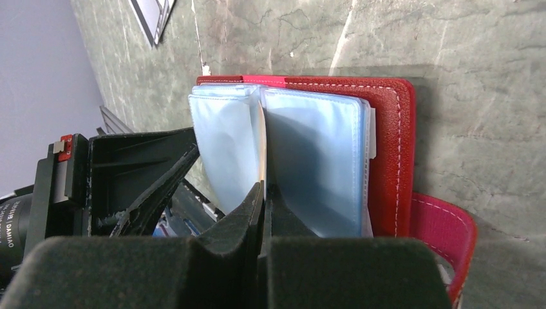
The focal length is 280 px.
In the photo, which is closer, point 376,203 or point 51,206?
point 376,203

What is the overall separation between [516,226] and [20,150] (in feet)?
2.530

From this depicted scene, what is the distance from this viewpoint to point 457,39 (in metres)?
0.077

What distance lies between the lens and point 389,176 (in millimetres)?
100

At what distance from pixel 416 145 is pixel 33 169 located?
757mm

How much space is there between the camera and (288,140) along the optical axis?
12.8 centimetres

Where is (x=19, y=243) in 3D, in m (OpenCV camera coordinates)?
(-0.152, 0.053, 0.163)

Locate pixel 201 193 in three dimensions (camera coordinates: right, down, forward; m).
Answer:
(-0.081, 0.042, 0.293)

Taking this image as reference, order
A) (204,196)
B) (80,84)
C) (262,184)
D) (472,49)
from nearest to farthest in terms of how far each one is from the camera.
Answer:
(472,49) < (262,184) < (204,196) < (80,84)

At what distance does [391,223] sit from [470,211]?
27 millimetres

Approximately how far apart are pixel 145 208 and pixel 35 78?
558 mm

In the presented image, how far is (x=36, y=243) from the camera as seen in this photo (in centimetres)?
15.0

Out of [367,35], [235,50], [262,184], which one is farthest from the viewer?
[235,50]

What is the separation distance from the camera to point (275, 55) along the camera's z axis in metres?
0.136

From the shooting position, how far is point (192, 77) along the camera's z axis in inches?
8.51

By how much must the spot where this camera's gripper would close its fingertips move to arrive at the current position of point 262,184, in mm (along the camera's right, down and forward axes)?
(-2, -3, -13)

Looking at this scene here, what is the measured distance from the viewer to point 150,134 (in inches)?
8.27

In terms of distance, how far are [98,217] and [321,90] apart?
15.9 centimetres

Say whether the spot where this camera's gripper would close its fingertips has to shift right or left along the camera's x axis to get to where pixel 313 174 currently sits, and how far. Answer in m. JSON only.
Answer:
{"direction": "right", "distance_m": 0.021}

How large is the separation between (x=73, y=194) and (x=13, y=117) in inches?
21.83

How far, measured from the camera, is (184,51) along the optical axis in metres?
0.212

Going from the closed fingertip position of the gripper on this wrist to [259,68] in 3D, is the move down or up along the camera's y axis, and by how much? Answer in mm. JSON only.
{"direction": "up", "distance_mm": 64}

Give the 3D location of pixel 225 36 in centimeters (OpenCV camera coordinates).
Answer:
(-3.1, -6.9, 16.4)

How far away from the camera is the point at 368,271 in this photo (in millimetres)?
30

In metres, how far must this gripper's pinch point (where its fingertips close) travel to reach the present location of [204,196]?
0.156

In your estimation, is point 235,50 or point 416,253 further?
point 235,50

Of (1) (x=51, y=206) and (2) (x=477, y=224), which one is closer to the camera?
(2) (x=477, y=224)
